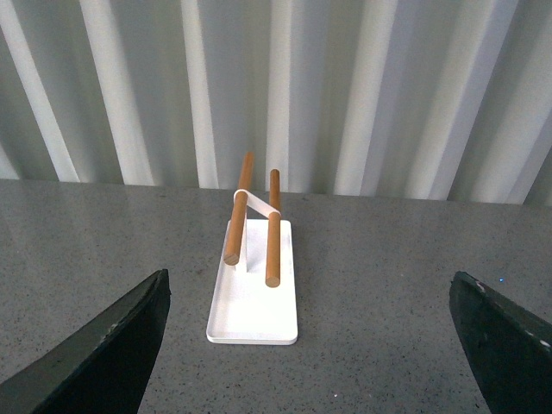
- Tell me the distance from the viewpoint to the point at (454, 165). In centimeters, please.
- About 68.3 cm.
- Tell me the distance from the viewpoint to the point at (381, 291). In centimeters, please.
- Around 48.3 cm.
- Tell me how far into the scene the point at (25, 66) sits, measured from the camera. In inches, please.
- Depth: 23.2 in.
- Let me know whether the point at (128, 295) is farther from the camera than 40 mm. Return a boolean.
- True
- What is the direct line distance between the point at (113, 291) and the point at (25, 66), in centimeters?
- I get 43.5 cm.
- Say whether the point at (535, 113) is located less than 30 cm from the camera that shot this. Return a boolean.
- False
